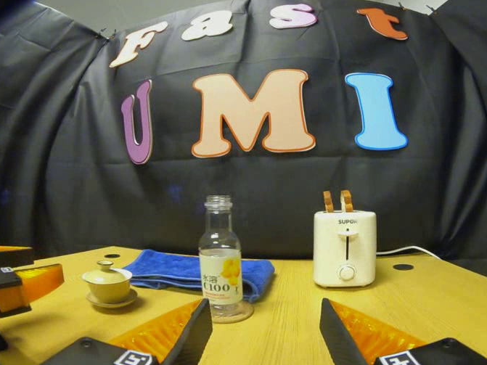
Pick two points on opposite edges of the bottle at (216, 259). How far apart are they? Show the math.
Real size ≈ 6.1 cm
Opposite edges: (199, 263), (241, 255)
Size in the image = √((241 − 199)² + (263 − 255)²) = 43 px
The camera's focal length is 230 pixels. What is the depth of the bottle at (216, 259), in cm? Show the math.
Distance from the camera = focal length × real size ÷ size in the image = 230 × 6.1 ÷ 43 = 32.6 cm
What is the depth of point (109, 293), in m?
0.260
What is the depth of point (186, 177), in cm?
67.0
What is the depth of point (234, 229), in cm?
67.5
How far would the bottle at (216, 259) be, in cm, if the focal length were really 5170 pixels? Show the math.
Distance from the camera = focal length × real size ÷ size in the image = 5170 × 6.1 ÷ 43 = 733.4 cm
